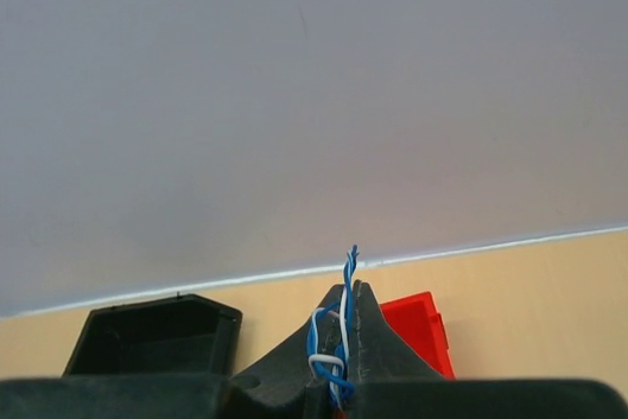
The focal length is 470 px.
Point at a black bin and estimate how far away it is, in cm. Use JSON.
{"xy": [184, 332], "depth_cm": 60.8}
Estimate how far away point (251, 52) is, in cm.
40.1
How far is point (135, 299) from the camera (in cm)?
68.3
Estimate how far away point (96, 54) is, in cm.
40.4
